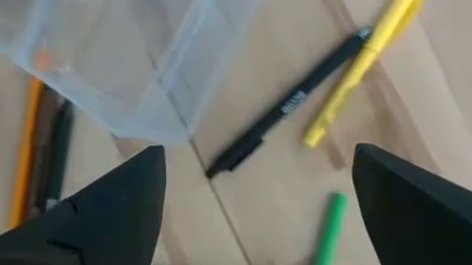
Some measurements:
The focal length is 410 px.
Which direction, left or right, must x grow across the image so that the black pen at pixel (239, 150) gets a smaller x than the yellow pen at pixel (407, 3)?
right

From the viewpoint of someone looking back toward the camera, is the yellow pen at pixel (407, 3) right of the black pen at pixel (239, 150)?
no

